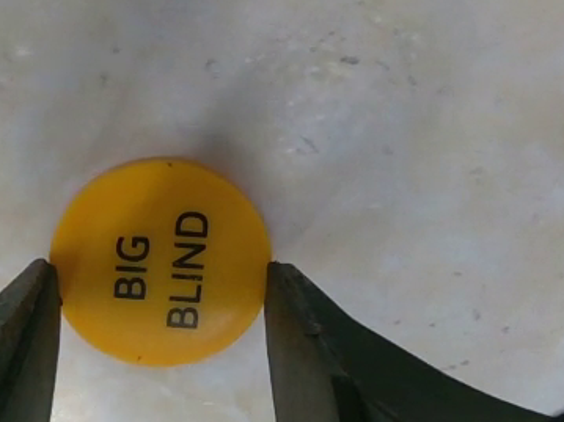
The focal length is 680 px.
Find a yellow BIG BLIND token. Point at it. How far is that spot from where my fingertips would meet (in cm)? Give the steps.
Where the fingertips would meet: at (170, 273), depth: about 14.9 cm
Yellow BIG BLIND token: at (157, 250), depth: about 14.5 cm
Ahead = object depth - fingertip depth = 14.5 - 14.9 = -0.4 cm
Right of the fingertips: about -0.3 cm
Down from the fingertips: about -0.6 cm
Total distance = sqrt(ahead^2 + right^2 + down^2) = sqrt((-0.4)^2 + (-0.3)^2 + (-0.6)^2) = 0.8 cm
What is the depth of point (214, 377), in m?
0.168
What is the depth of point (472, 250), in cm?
16.0
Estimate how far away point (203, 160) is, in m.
0.147
